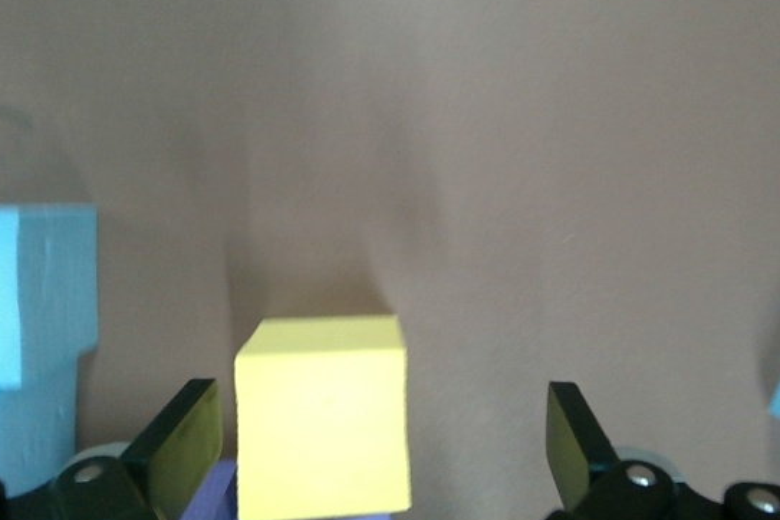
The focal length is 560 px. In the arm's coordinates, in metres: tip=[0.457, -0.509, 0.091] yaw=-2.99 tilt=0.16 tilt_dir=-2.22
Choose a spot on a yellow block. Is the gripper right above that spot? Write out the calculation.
Yellow block: at (319, 382)
Where the gripper would land: (378, 378)
Error right in the picture ≈ -0.021 m
Error up in the picture ≈ 0.000 m
Picture right, in the arm's axes = (cos(yaw), sin(yaw)) = (cos(-2.99), sin(-2.99)) = (-0.989, -0.151)
Picture up, in the arm's axes = (-sin(yaw), cos(yaw)) = (0.151, -0.989)
Move = error right · picture right + error up · picture up = -0.021 · (-0.989, -0.151) + 0.000 · (0.151, -0.989) = (0.021, 0.003) m
New position = tip + move = (0.457, -0.509) + (0.021, 0.003) = (0.478, -0.506) m
Distance to move = √(0.021² + 0.003²) = 0.021 m
Lined up (within 0.02 m)? 0.021 ≥ 0.02, so no
